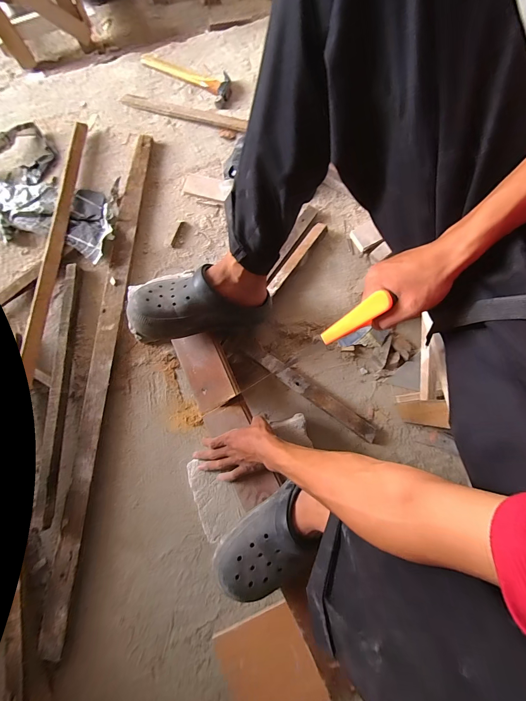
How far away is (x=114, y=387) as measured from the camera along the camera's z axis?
2.115 ft

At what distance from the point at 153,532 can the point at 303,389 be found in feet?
1.405

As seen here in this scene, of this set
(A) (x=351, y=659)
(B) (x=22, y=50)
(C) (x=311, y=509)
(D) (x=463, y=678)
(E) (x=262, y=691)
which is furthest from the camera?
(B) (x=22, y=50)

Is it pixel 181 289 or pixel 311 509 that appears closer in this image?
pixel 311 509

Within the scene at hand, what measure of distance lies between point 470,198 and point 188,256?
1.898 ft

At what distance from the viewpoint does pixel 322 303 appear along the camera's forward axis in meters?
0.683

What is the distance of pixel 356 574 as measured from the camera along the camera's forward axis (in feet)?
1.024

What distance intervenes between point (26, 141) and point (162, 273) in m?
0.527

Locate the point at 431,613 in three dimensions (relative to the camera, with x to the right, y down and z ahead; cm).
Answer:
(13.8, 21.7, 23.6)

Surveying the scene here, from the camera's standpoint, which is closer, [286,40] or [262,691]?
[286,40]

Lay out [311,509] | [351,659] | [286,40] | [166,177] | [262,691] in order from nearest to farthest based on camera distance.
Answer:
[351,659]
[286,40]
[311,509]
[262,691]
[166,177]

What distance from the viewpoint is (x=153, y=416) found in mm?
636

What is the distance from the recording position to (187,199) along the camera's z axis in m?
0.735

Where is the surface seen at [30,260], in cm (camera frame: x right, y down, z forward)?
(-57.6, -22.2, 71.0)

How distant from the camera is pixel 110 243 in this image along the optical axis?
2.249ft

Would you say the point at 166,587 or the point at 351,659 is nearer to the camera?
the point at 351,659

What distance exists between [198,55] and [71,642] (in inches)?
56.70

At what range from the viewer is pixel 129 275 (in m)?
0.683

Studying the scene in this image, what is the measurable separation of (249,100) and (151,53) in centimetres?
32.1

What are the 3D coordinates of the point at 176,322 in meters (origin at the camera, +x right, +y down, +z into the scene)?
(-0.156, -0.050, 0.519)

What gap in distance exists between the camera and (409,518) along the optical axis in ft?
0.804

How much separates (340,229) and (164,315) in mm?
487

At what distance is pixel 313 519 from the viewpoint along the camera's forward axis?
1.373 feet
